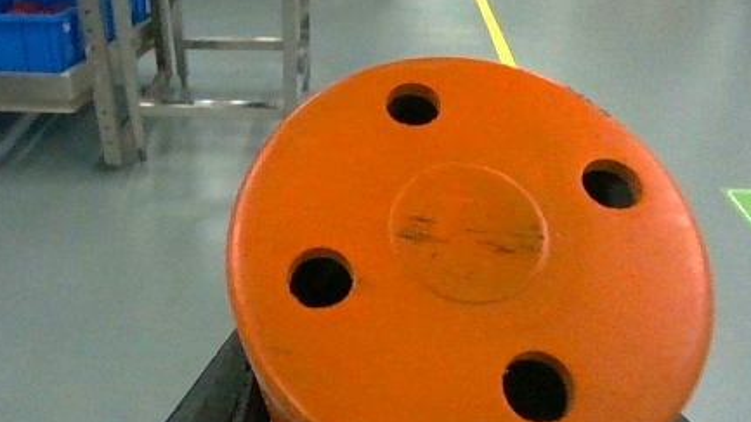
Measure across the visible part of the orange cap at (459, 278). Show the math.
True span ≈ 4.6 cm
Edges: (232, 227), (710, 335)
Span in pixels = √((710 - 232)² + (335 - 227)²) = 490 px
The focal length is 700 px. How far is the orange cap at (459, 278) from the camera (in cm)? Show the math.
Distance = focal length · true span / span in pixels = 700 · 4.6 / 490 = 6.6 cm
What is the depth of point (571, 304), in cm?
6.4
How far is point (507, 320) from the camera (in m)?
0.063
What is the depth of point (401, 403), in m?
0.062
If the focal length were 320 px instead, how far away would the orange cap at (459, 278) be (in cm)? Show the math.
Distance = focal length · true span / span in pixels = 320 · 4.6 / 490 = 3.0 cm
